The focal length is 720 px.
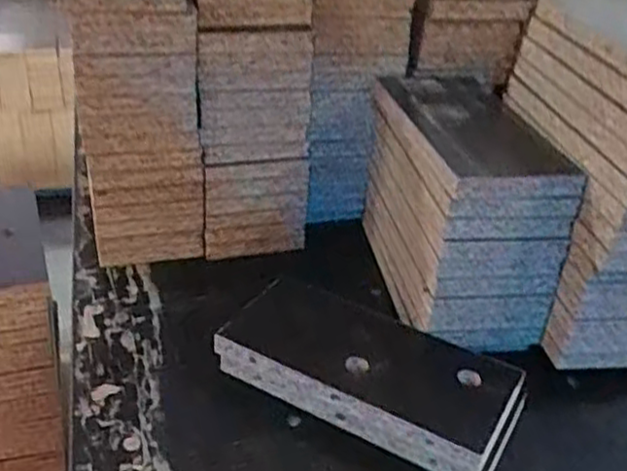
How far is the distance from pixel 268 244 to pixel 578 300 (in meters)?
0.282

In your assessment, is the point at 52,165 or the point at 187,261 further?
the point at 52,165

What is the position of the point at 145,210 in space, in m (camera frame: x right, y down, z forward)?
(-0.145, -0.021, 0.614)

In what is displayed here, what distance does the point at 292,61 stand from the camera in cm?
60.8

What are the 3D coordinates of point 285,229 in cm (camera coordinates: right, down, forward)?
(-2.6, -0.6, 66.6)

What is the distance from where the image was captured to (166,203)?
24.25 inches

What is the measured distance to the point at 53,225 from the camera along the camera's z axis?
2.408 meters

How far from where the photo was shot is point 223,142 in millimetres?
620

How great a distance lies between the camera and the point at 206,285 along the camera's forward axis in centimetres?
60.8

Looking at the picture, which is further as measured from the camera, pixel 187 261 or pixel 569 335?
pixel 187 261

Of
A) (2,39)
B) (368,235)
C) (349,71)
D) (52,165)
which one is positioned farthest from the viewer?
(52,165)

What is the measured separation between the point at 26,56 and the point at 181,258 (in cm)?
128.8

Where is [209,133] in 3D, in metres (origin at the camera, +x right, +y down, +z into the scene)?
(-0.090, -0.088, 0.618)

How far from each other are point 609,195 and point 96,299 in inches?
15.39

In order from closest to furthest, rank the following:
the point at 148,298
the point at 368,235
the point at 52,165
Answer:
the point at 148,298 → the point at 368,235 → the point at 52,165

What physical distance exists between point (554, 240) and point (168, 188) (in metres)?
0.311

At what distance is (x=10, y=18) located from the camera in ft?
5.409

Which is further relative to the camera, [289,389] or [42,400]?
[42,400]

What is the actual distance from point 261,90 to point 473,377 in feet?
0.960

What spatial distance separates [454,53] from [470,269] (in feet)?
0.861

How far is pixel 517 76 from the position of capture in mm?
632

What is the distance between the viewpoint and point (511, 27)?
69.3 centimetres

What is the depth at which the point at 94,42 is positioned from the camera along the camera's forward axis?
546 mm
